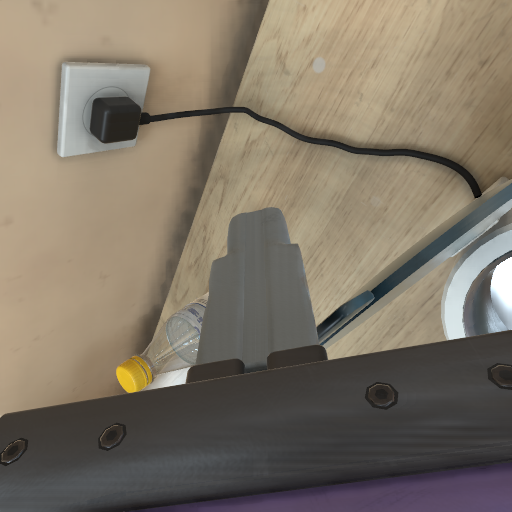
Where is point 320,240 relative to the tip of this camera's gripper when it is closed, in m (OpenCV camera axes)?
(0.071, -0.012, 0.292)

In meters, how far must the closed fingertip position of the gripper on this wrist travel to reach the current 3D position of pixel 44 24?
0.26

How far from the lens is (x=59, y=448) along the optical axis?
0.210ft

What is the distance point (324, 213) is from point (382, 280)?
11.95 inches

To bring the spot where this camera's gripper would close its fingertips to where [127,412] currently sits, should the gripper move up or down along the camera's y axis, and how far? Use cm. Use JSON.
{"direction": "down", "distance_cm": 3.2}

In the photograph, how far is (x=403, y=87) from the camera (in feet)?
1.12

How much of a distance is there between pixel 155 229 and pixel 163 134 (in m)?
0.16

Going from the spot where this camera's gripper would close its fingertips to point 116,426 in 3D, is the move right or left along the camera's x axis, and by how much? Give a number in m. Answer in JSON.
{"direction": "left", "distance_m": 0.026}

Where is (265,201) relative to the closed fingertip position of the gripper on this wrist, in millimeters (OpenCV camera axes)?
(9, -60, 320)

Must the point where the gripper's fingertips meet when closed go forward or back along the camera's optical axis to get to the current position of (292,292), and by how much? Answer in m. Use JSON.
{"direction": "back", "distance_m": 0.054}

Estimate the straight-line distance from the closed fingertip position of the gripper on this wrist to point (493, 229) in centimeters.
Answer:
18.0

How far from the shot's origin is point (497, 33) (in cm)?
29.2

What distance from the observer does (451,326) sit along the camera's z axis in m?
0.28

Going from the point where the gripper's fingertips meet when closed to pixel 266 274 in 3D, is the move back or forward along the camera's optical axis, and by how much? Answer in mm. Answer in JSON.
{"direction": "back", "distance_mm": 45}

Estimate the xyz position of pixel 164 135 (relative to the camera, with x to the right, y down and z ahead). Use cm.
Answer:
(-10.5, -13.8, 44.9)

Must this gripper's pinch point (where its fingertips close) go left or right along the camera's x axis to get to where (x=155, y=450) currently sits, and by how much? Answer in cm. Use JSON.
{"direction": "left", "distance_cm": 1.8}

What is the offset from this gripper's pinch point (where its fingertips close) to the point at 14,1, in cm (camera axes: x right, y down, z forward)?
(-16.2, -16.2, 10.4)

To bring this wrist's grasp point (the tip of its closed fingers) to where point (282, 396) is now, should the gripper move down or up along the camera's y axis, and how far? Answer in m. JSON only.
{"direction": "down", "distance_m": 0.028}

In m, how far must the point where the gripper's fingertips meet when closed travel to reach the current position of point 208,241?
0.41

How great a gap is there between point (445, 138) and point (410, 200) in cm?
6.2
